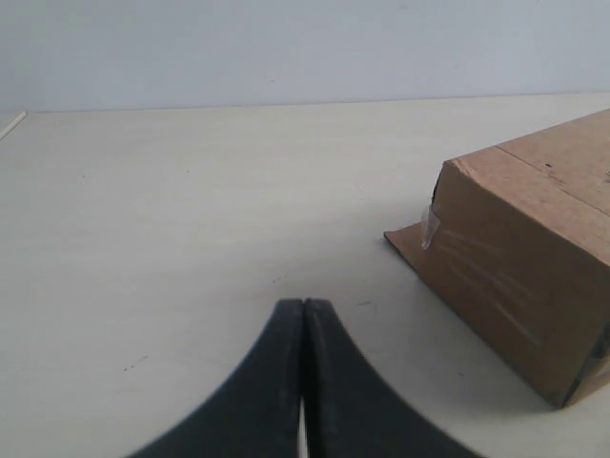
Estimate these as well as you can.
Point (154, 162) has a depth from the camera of 0.512 metres.
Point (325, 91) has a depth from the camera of 0.631 metres.
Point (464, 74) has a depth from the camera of 0.641 metres.
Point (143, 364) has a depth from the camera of 0.303 metres.
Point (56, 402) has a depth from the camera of 0.282 metres.
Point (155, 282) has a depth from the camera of 0.361 metres.
